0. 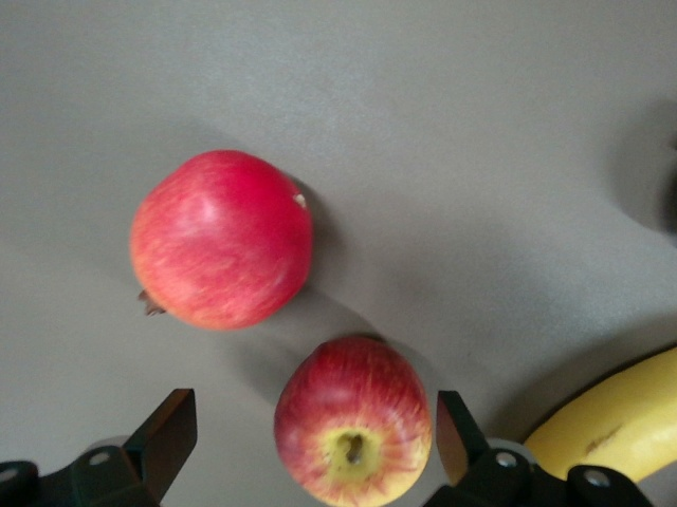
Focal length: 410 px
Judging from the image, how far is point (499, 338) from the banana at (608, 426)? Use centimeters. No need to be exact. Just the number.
6
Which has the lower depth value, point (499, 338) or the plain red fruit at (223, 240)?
plain red fruit at (223, 240)
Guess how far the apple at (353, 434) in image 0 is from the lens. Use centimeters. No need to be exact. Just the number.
17
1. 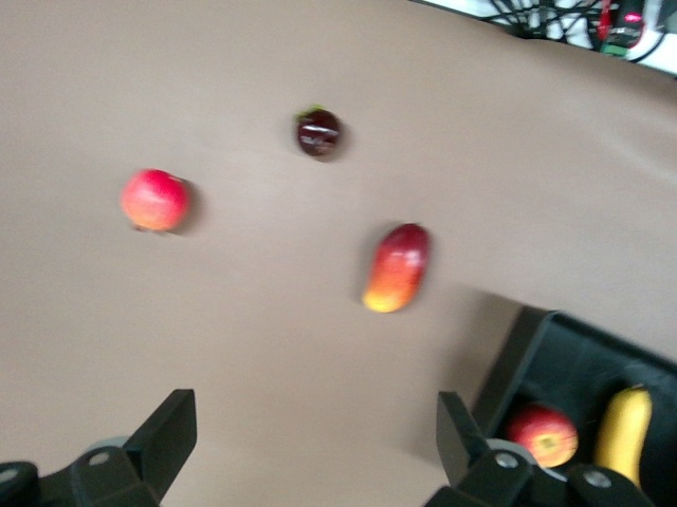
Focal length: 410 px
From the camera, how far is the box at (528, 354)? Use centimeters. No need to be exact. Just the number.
45
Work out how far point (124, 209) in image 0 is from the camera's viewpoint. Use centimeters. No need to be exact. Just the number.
23
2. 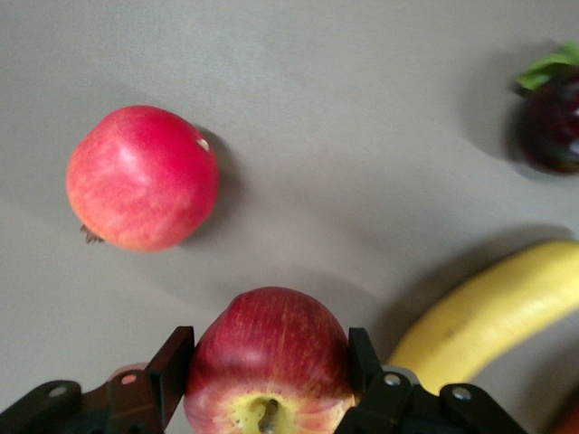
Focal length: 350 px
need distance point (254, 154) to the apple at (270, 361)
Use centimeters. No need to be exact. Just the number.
14
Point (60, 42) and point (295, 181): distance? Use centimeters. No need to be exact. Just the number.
17
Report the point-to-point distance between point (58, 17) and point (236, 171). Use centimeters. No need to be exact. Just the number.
15
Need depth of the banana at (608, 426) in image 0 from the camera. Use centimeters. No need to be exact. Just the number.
19
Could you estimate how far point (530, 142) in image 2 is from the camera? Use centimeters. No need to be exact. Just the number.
18
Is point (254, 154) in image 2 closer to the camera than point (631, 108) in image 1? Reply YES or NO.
YES
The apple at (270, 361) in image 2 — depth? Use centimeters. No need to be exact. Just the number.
13
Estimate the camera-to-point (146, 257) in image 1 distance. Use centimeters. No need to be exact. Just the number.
59
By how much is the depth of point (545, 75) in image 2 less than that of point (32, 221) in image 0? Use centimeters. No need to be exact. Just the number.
5
